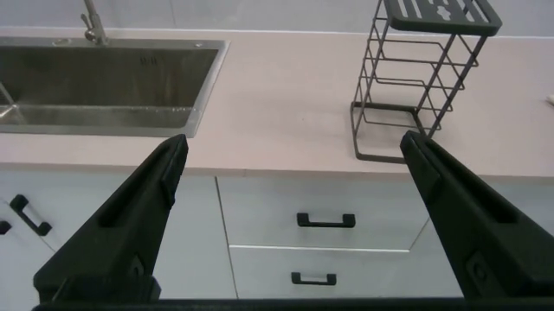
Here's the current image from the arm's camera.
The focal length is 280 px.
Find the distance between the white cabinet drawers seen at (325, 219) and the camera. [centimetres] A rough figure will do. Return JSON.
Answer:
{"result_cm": 52}
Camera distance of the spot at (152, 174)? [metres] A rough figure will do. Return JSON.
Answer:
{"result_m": 0.10}
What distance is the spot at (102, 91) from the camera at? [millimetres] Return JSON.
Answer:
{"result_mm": 821}
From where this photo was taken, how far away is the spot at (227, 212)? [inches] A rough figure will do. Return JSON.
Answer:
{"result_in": 20}
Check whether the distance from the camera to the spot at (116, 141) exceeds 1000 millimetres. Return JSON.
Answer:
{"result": false}
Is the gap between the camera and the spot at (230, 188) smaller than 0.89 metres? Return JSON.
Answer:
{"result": true}
